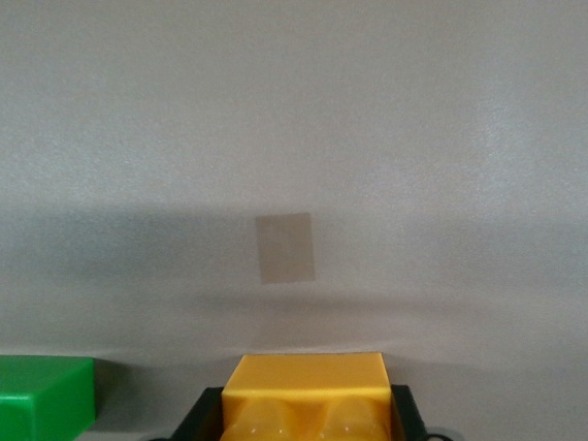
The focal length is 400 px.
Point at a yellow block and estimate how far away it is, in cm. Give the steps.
Position in the image: (296, 410)
Edges: (224, 424), (389, 422)
Size in pixels = sqrt((389 - 224)^2 + (424 - 422)^2) = 165 px
Actual size: about 5.9 cm
Depth = focal length * actual size / size in pixels = 400 * 5.9 / 165 = 14.3 cm
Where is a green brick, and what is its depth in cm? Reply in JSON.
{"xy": [46, 391], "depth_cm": 15.0}
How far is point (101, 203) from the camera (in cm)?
17.3
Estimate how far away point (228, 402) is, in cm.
14.2
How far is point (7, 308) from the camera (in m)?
0.177
